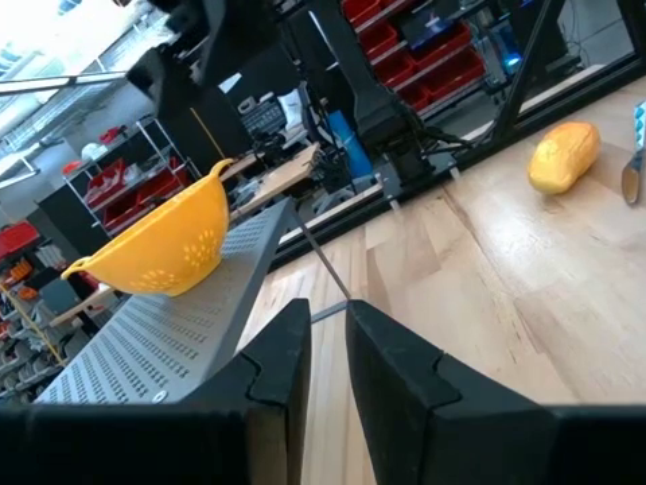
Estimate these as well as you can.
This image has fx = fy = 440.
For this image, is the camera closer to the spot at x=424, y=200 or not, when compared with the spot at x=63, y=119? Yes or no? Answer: yes
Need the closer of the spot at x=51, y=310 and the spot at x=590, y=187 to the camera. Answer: spot at x=590, y=187
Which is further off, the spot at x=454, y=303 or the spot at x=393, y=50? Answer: spot at x=393, y=50
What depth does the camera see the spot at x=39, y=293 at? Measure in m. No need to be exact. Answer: 2.6
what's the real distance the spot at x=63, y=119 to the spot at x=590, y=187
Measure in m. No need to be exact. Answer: 5.4
